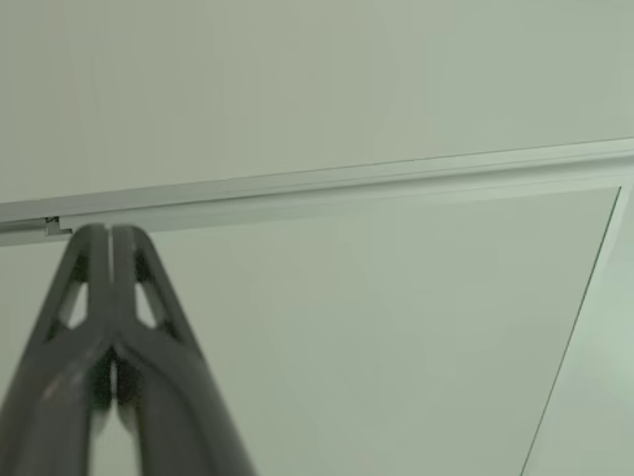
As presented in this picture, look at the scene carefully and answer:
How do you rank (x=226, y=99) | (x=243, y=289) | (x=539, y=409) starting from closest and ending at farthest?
(x=226, y=99), (x=243, y=289), (x=539, y=409)

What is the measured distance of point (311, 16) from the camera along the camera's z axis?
0.732 metres

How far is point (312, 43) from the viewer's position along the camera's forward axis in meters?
0.753

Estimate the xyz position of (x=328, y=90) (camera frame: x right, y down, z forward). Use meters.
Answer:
(0.014, -0.179, 0.794)

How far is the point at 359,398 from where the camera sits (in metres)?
1.132

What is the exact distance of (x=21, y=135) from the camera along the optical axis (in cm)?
68.0

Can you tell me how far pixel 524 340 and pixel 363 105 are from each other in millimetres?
554

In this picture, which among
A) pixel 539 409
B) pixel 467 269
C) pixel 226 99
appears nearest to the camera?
pixel 226 99

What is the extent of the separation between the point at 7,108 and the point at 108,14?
6.26 inches

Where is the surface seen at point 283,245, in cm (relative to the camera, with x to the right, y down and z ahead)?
(-4.5, 1.0, 91.0)

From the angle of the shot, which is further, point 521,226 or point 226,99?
point 521,226

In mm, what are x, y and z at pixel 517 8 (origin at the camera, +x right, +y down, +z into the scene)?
(231, -272, 822)

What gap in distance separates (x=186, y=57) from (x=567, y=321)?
794 millimetres

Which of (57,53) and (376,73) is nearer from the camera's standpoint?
(57,53)

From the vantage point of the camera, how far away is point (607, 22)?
2.872 ft

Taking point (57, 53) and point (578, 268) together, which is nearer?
point (57, 53)

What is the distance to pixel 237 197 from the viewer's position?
0.836 meters

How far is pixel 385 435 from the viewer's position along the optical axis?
3.962 ft

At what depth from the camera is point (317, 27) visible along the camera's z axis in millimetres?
744

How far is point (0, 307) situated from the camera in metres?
0.802

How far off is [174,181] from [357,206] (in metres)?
0.260

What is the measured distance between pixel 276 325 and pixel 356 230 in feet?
0.620

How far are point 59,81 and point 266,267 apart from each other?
0.400 meters
